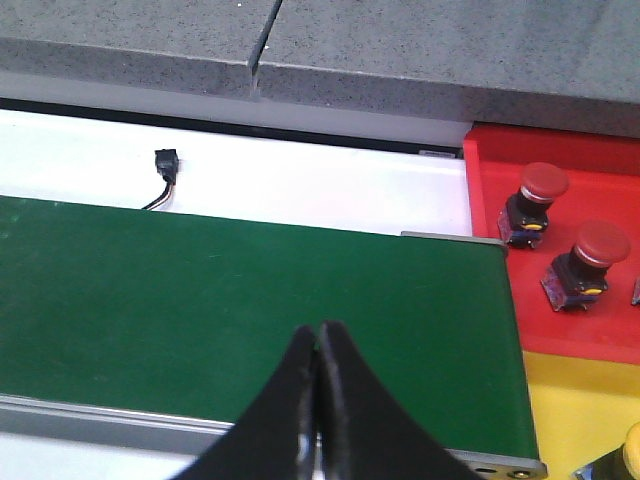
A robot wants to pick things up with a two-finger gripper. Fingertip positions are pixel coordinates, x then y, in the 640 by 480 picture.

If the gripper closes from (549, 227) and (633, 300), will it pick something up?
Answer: Yes

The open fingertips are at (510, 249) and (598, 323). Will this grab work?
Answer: No

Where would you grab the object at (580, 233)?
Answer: [[551, 242], [624, 285]]

